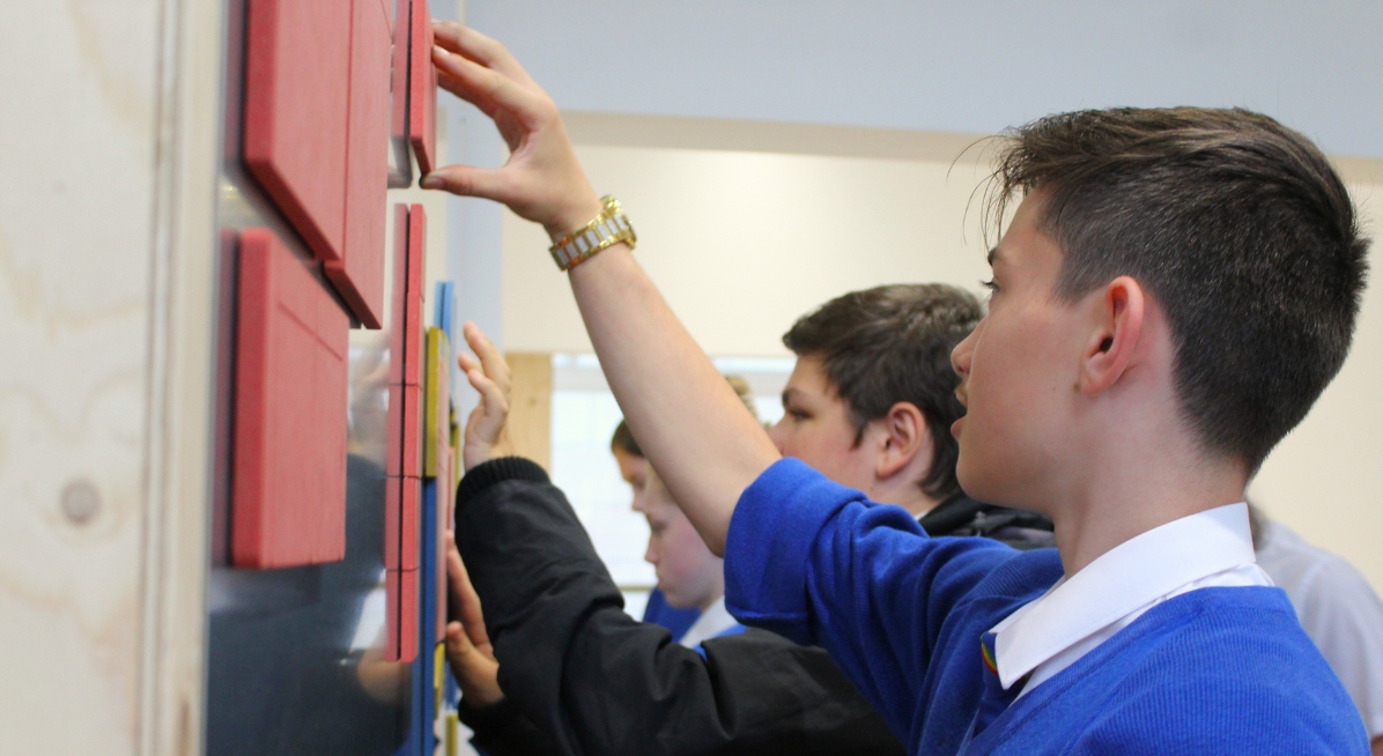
Estimate the camera's range to the yellow wooden block located at (435,397). Give it in cm. Leave out the unit.
Answer: 129
Let me know the depth of the gold wristwatch. Give it in cm. Leave out the unit.
Answer: 120
